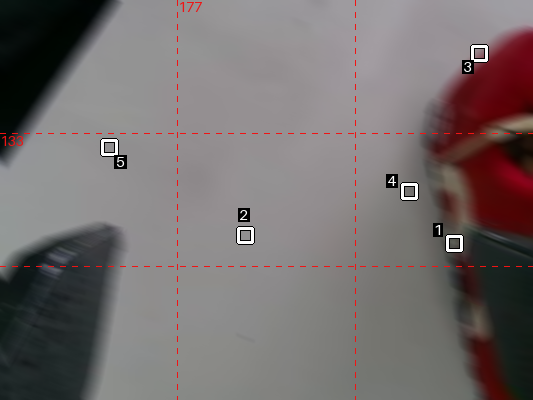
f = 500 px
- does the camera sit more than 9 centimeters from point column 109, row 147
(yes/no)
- Yes.
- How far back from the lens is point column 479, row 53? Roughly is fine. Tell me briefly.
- The camera is 20 centimeters from point column 479, row 53.
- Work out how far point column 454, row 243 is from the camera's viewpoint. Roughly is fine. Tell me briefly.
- 19 centimeters or so.
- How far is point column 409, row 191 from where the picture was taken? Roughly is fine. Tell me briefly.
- Approximately 19 centimeters.
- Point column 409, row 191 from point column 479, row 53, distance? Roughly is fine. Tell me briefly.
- That's roughly 6 centimeters.
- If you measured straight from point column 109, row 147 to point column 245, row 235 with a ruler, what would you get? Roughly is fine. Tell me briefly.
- roughly 7 centimeters
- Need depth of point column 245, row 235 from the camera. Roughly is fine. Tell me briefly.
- 20 centimeters or so.
